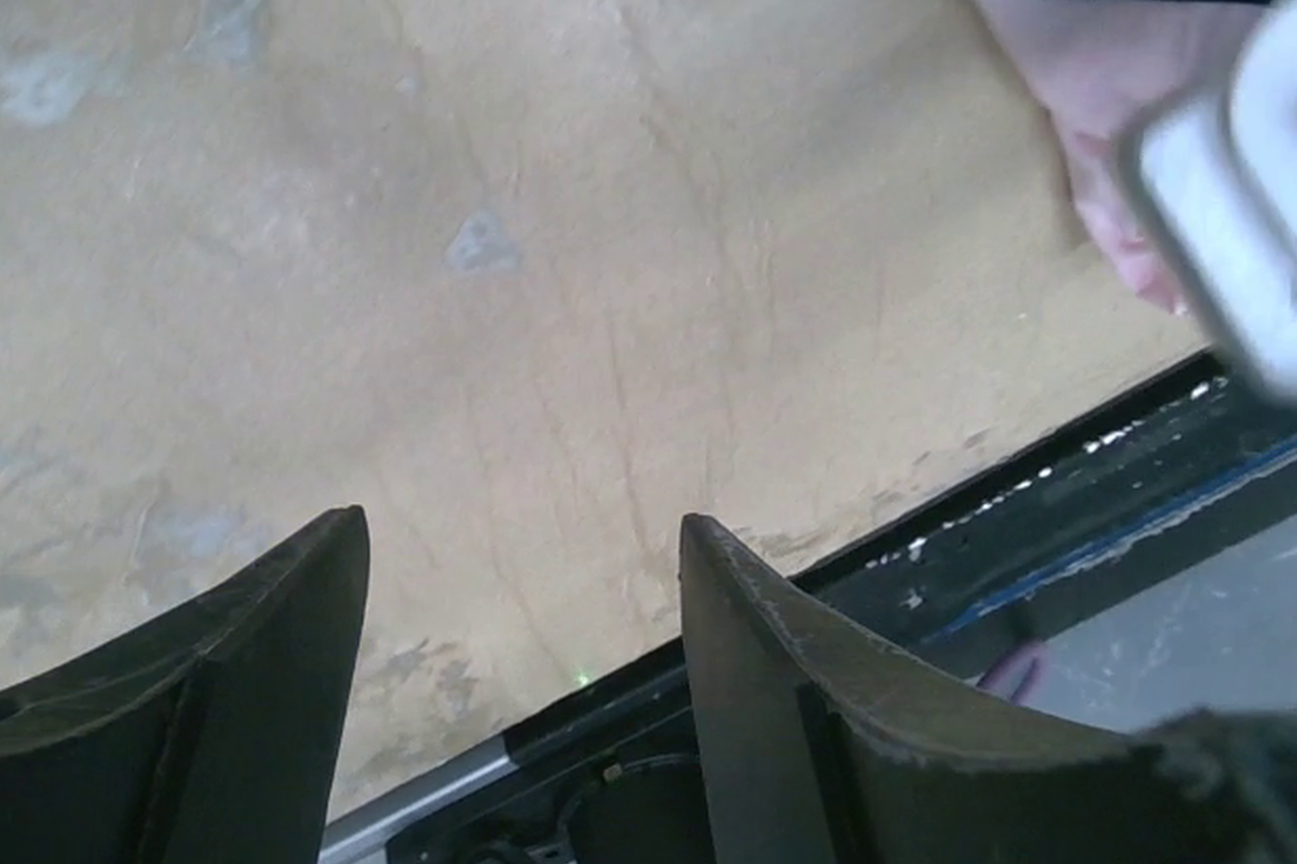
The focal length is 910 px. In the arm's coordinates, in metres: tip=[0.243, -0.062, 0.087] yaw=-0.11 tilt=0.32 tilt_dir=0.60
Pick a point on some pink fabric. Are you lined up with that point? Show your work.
Pink fabric: at (1108, 53)
Where the gripper would land: (450, 277)
Gap right in the image ≈ 0.163 m
Gap up in the image ≈ 0.043 m
Image right, in the arm's axes = (cos(yaw), sin(yaw)) = (cos(-0.11), sin(-0.11)) = (0.994, -0.110)
Image up, in the arm's axes = (-sin(yaw), cos(yaw)) = (0.110, 0.994)
Move = gap right × image right + gap up × image up = 0.163 × (0.994, -0.110) + 0.043 × (0.110, 0.994) = (0.167, 0.025) m
Goal = tip + move = (0.243, -0.062) + (0.167, 0.025) = (0.410, -0.037) m
Length of the move = √(0.167² + 0.025²) = 0.169 m
Lined up (within 0.02 m)? 0.169 ≥ 0.02, so no
